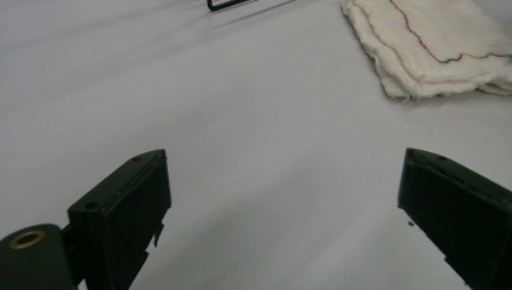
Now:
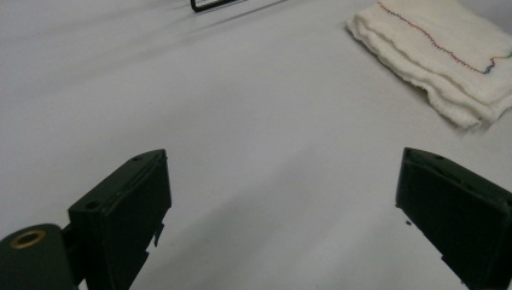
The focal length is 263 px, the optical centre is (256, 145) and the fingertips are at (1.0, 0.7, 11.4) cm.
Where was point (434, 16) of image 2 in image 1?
[433, 8]
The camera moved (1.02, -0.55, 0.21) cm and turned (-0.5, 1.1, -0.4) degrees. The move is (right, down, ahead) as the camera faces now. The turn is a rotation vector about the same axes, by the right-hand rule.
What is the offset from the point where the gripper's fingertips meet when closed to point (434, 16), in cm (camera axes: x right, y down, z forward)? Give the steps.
Same point in image 1: (433, 8)
Lens distortion: small
With the camera's turn undone = (433, 8) rotated by (0.5, -1.1, 0.4) degrees = (427, 8)
Parallax in y = 8 - 16 = -8 px, too small to triangulate
Estimated depth ~ 24.8 cm
Right of the camera ~ 17.0 cm
Down from the camera ~ -12.3 cm
From the fingertips = (right, down, depth) - fingertips = (17.0, -12.3, 24.8) - (1.0, 0.7, 11.4) = (16.0, -13.0, 13.4) cm
Between the fingers? no
